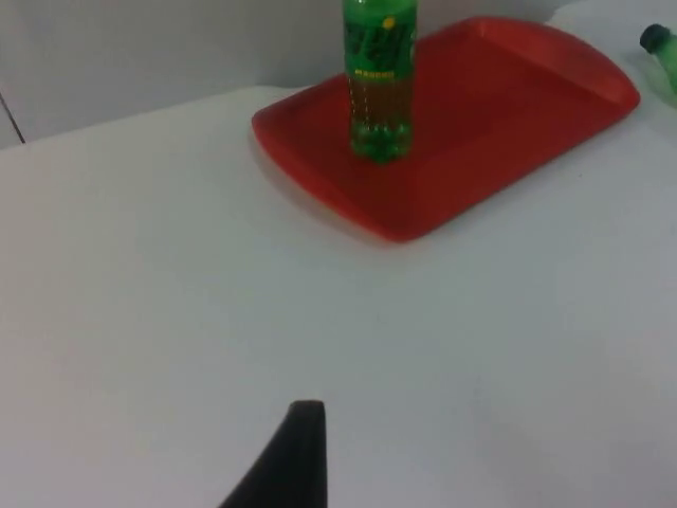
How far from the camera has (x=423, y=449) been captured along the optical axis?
437 millimetres

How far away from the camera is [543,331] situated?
501mm

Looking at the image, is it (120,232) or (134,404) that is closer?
(134,404)

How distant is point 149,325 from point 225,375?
8.5 centimetres

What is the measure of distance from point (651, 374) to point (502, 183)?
0.225 metres

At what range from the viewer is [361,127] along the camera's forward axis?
2.087 ft

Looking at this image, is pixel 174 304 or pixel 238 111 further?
pixel 238 111

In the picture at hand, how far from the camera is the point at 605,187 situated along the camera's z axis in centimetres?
61.5

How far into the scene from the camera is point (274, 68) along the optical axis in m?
0.769

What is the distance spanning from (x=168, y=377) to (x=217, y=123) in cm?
34.0

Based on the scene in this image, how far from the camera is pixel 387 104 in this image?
0.607 metres

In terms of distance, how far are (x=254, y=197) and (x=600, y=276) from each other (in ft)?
1.057

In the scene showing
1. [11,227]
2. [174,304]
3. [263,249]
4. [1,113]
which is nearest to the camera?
[174,304]

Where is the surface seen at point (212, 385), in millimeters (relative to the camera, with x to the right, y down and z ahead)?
(-97, 89, 482)

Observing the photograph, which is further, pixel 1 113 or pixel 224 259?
pixel 1 113

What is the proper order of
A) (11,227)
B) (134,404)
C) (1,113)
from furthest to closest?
(1,113)
(11,227)
(134,404)

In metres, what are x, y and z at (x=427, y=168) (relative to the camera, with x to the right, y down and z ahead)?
(0.085, -0.096, 0.645)

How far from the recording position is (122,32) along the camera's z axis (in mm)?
677

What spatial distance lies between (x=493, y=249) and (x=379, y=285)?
0.108 m

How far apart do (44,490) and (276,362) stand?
17.5cm

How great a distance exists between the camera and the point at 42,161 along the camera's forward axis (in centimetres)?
69.3

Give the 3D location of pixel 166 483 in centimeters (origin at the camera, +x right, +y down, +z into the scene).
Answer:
(-11.6, 14.3, 43.1)

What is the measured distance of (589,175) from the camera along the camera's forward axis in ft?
2.067
